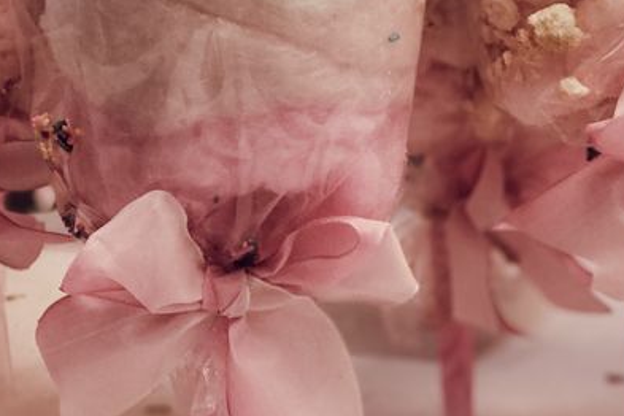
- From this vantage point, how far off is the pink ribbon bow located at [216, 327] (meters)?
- 0.786 meters
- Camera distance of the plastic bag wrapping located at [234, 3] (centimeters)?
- 74.6 centimeters
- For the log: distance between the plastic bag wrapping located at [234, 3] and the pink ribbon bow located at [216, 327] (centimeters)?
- 9.4 centimeters
